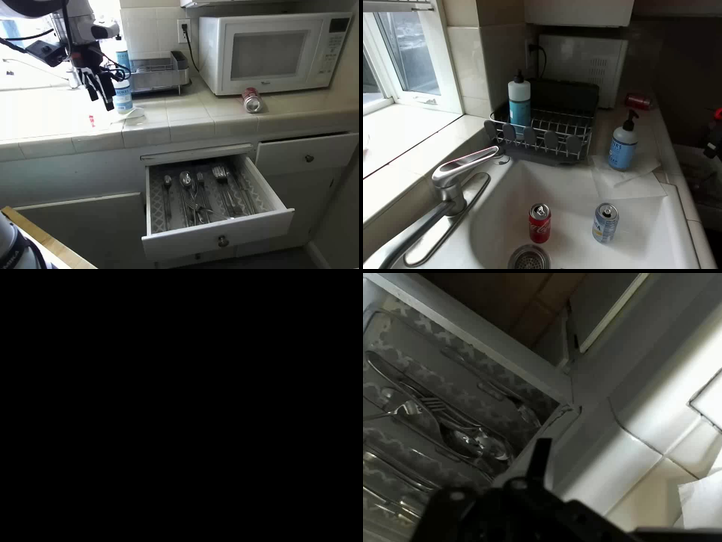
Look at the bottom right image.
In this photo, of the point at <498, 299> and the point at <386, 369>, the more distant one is the point at <498, 299>.
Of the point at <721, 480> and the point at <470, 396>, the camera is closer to the point at <721, 480>.
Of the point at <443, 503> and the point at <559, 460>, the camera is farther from the point at <559, 460>.
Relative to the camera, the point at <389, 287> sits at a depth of 39 centimeters.
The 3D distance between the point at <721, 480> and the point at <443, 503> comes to 28 centimeters.
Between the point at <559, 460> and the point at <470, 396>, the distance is 20 centimeters.
